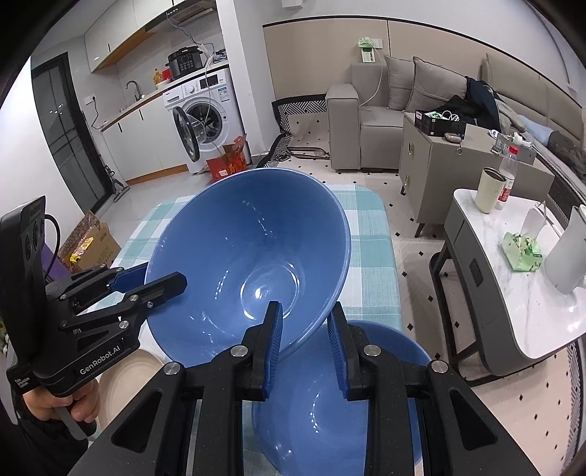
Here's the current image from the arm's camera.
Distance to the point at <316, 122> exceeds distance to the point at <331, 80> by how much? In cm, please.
roughly 34.4 centimetres
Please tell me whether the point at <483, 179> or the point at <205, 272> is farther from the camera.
the point at <483, 179>
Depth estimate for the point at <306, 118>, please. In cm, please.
roughly 181.9 centimetres
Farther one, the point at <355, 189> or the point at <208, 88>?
the point at <208, 88>
